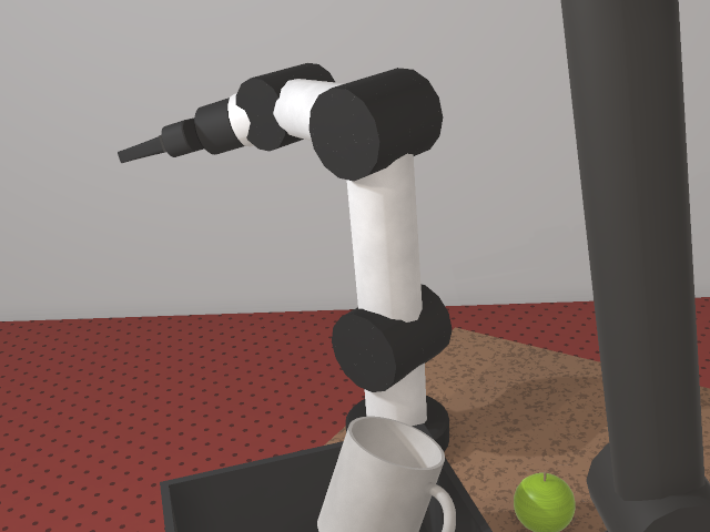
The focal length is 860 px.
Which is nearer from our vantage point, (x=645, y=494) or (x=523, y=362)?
(x=645, y=494)

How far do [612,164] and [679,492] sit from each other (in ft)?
0.941

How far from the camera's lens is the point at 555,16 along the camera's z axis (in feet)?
8.721

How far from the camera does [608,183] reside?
589mm

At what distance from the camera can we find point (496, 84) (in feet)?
9.039

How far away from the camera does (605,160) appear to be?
58.2 cm

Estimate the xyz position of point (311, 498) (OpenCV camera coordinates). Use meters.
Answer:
(-0.043, 0.228, 0.839)

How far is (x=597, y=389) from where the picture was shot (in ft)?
3.616

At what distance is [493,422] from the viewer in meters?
1.051

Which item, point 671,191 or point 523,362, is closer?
point 671,191

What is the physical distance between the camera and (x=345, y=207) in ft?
9.702

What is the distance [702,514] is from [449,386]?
47.9 centimetres

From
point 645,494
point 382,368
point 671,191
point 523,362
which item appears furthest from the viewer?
point 523,362

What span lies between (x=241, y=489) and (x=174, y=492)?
0.204ft

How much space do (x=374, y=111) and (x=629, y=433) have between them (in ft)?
1.207

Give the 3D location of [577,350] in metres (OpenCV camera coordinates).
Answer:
(0.711, 0.271, 2.739)

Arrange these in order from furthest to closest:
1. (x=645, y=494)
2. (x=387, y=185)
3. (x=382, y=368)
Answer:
(x=382, y=368) > (x=387, y=185) > (x=645, y=494)

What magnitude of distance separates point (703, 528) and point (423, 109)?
456 millimetres

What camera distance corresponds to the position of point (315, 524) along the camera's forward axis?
33.59 inches

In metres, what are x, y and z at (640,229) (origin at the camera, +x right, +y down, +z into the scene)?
(0.198, -0.025, 0.594)

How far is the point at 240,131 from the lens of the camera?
1108 millimetres

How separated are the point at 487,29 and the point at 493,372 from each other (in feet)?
5.851
